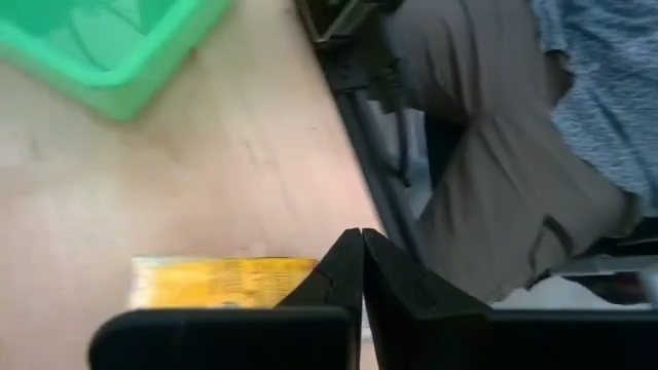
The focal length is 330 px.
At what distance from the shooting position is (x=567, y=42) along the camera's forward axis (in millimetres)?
517

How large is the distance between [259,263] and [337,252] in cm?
4.4

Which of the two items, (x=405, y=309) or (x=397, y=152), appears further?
(x=397, y=152)

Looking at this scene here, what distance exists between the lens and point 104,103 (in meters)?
0.12

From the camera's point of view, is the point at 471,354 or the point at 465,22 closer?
the point at 471,354

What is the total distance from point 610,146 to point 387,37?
1.698 feet

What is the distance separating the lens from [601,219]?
0.50m

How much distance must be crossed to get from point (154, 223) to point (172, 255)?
0.01 meters

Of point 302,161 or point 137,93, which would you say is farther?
point 302,161

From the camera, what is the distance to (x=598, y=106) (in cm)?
49.1

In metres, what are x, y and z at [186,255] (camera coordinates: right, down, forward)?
(-0.056, 0.026, 0.128)

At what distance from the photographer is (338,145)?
6.57 inches

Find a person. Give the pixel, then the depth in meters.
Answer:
[494, 123], 0.504 meters

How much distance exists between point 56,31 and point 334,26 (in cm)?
11.1

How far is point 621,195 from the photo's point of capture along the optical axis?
50.3cm

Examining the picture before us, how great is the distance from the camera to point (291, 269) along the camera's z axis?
0.12m

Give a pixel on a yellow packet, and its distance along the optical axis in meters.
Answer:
(221, 283), 0.112 meters

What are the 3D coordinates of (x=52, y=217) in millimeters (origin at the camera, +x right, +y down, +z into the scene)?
(-97, 10, 114)

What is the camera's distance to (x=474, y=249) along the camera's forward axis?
17.56 inches
